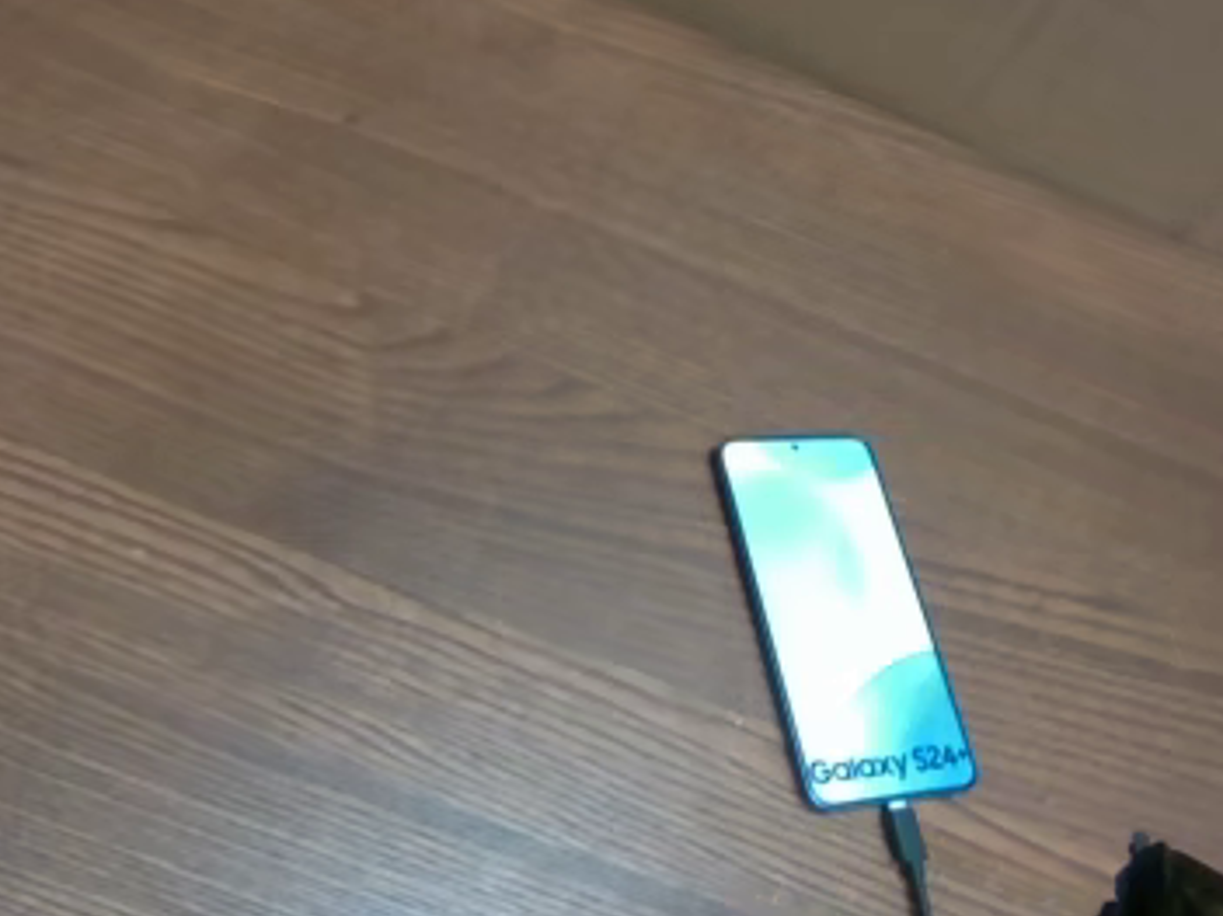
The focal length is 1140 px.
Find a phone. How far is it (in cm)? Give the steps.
Pixel: (855, 663)
Opposite edges: (791, 439), (896, 800)
Size in pixels = sqrt((896 - 791)^2 + (800 - 439)^2) = 376 px
True size: about 15.5 cm
Distance = focal length * true size / size in pixels = 1140 * 15.5 / 376 = 47.0 cm
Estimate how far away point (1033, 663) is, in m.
0.482
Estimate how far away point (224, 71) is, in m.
0.518
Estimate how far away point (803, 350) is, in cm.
52.9
